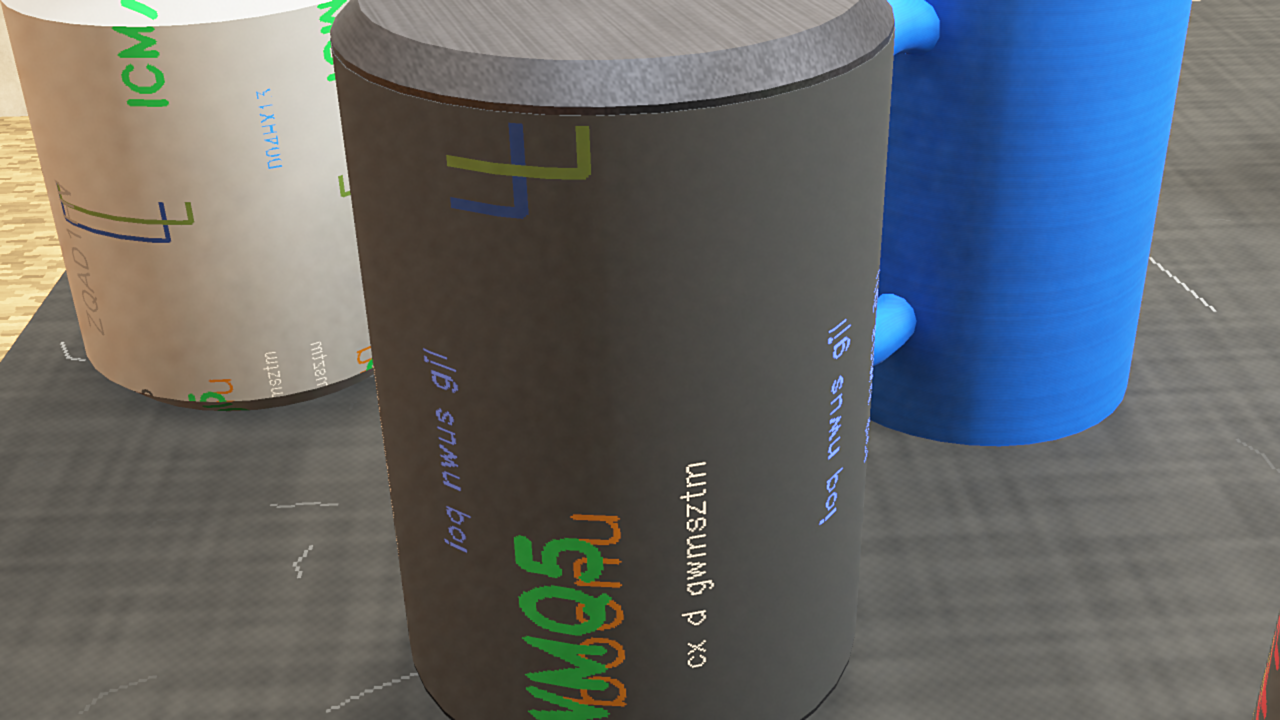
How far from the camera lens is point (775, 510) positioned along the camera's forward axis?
193 millimetres

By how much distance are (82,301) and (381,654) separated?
0.382ft

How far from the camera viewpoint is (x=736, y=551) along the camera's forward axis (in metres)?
0.19

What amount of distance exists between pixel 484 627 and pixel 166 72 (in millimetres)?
128

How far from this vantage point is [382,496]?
27.9 cm

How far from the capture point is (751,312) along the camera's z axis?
0.17 m

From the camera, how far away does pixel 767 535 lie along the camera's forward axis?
194mm

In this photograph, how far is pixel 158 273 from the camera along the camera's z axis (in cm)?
28.6

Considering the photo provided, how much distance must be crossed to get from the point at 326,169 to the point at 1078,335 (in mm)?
152

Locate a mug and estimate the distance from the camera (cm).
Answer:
(1019, 212), 26.4 cm

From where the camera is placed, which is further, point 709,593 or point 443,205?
point 709,593

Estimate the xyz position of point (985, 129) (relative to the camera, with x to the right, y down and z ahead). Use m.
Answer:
(0.062, -0.041, 0.258)

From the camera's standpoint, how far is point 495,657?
204 mm

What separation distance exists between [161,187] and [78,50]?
0.03 m

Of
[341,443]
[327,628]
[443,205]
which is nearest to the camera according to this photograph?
[443,205]

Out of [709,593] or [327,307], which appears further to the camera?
[327,307]

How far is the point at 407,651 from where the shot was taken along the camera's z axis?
0.786ft

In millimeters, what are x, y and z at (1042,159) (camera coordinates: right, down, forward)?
(73, -36, 259)
